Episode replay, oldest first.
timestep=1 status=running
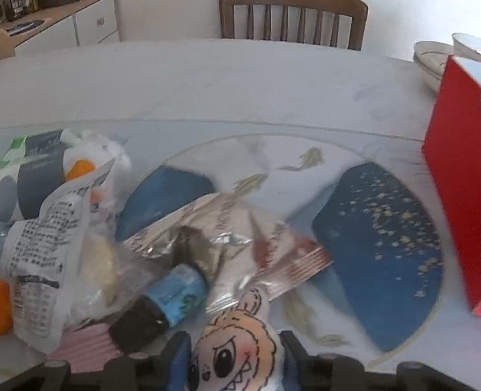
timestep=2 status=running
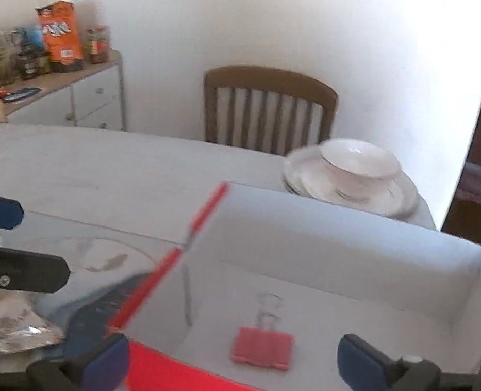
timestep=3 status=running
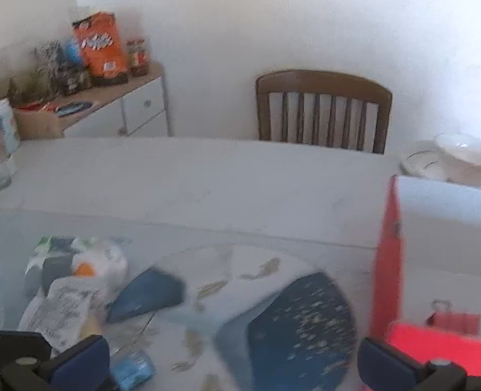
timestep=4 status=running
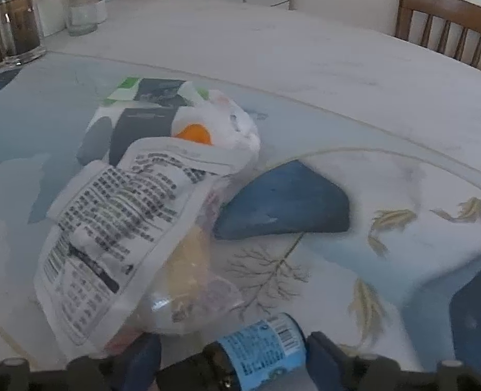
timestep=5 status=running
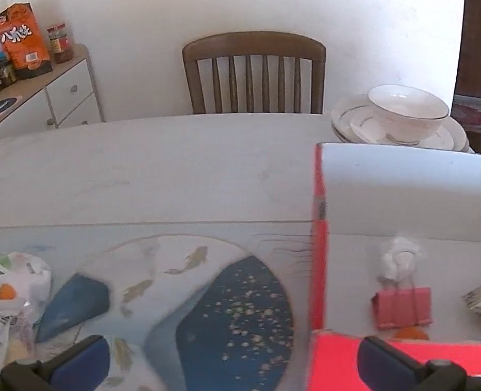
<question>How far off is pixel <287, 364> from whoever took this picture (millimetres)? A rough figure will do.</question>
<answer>Approx. 277 mm.</answer>
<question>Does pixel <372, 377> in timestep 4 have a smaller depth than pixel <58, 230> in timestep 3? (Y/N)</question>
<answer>Y.</answer>
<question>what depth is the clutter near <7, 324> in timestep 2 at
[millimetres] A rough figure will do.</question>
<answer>Approx. 298 mm.</answer>
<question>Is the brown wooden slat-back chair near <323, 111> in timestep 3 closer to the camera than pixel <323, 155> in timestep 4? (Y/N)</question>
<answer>N.</answer>
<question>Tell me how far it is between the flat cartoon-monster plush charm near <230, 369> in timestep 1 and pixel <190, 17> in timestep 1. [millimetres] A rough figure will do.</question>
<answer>Approx. 1247 mm.</answer>
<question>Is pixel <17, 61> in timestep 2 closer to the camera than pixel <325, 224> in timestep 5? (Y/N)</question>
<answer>N.</answer>
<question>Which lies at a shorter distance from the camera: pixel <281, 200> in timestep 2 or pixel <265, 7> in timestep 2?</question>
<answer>Pixel <281, 200> in timestep 2.</answer>
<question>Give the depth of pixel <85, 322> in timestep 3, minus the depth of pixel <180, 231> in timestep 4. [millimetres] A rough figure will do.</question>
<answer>144 mm.</answer>
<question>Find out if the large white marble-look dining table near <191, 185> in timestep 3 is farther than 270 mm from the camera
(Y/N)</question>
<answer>Y.</answer>
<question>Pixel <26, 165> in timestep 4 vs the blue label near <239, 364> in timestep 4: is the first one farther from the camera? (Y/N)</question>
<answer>Y.</answer>
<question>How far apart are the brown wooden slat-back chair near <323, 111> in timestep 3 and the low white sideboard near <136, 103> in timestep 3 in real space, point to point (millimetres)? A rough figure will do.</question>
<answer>Approx. 609 mm.</answer>
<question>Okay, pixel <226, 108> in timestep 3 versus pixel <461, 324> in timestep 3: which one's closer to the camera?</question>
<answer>Pixel <461, 324> in timestep 3.</answer>
